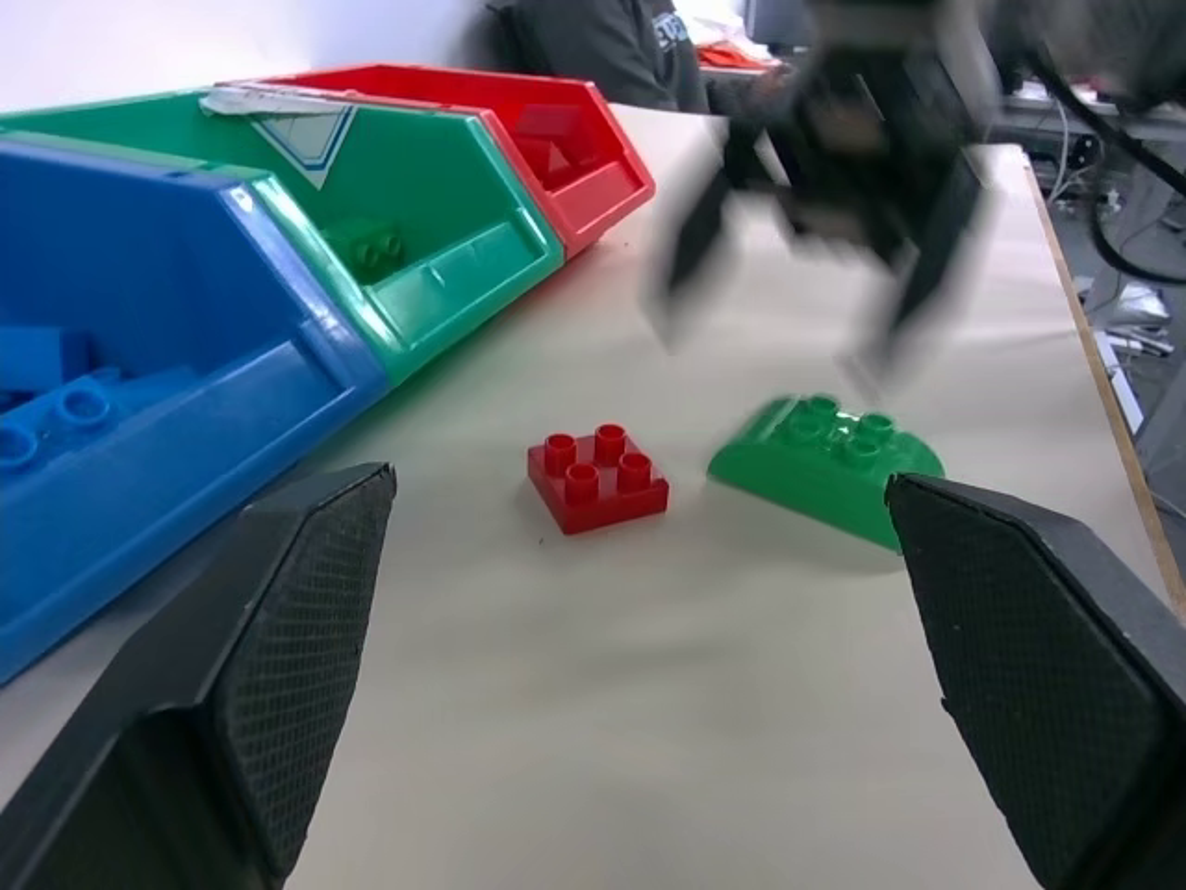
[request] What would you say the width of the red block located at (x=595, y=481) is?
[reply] Roughly 3.2 centimeters.
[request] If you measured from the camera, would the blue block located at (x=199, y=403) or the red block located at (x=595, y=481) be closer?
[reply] The blue block.
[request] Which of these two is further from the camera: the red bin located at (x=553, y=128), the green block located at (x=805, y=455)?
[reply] The red bin.
